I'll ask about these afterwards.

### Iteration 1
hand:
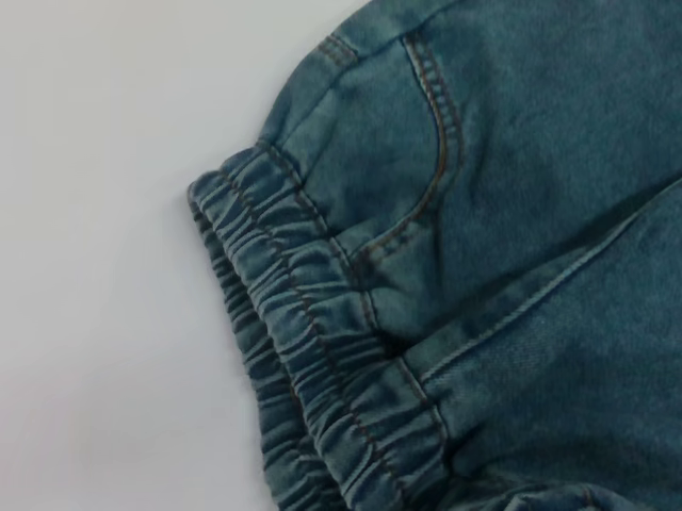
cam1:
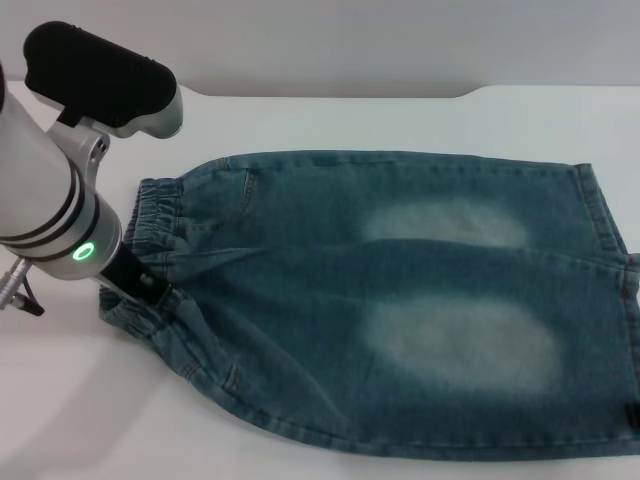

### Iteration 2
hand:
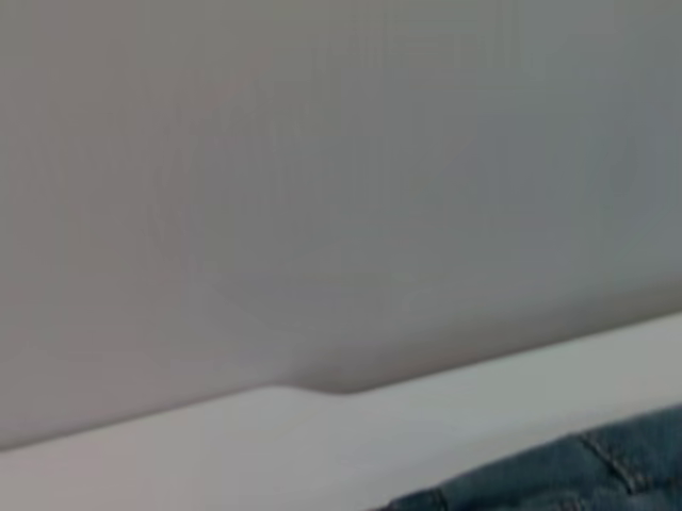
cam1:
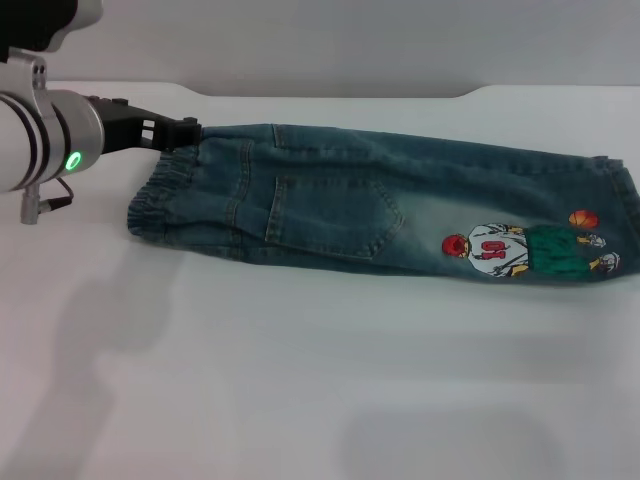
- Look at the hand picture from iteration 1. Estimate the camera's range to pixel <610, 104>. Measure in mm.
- roughly 266 millimeters
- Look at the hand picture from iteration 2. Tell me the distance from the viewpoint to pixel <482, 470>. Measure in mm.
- roughly 323 millimeters
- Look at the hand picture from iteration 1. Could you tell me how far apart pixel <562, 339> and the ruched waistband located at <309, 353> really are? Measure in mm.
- roughly 89 millimeters
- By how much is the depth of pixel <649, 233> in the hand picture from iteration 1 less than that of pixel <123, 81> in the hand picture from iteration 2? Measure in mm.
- 36 millimeters
